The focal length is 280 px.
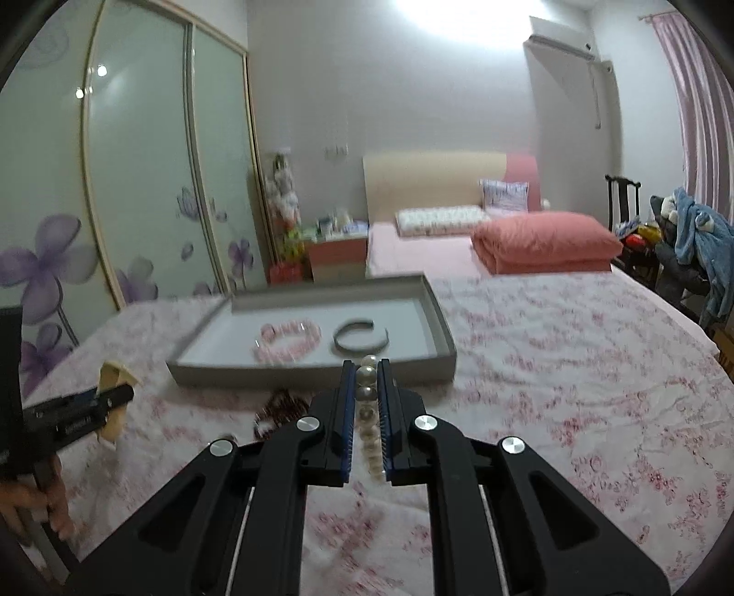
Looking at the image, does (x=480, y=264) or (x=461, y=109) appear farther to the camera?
(x=461, y=109)

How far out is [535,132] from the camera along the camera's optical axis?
71.88 inches

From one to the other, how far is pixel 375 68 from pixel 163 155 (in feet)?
5.653

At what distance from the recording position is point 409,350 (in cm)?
31.4

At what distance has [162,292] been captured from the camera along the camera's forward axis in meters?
1.100

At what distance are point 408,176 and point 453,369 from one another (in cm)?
207.2

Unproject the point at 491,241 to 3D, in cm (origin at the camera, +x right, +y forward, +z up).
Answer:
(58.5, 122.3, 26.4)

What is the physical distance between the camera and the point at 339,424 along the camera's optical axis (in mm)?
80

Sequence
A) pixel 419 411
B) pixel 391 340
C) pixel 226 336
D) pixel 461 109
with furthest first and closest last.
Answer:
1. pixel 461 109
2. pixel 226 336
3. pixel 391 340
4. pixel 419 411

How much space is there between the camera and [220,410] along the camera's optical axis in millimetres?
249

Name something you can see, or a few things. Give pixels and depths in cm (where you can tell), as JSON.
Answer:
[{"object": "white pearl necklace", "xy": [367, 394]}, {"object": "folded salmon duvet", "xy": [545, 241], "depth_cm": 101.9}, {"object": "tray", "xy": [440, 321], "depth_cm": 32.0}]

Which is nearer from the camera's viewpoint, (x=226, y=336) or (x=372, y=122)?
(x=226, y=336)

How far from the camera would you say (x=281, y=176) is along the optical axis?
1.966m

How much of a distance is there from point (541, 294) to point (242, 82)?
8.470ft

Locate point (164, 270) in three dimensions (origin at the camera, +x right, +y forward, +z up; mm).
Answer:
(-990, 1129, 136)

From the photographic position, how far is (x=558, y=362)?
25.2 centimetres

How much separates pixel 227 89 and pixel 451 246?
198.9cm

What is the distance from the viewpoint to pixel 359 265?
6.808 ft
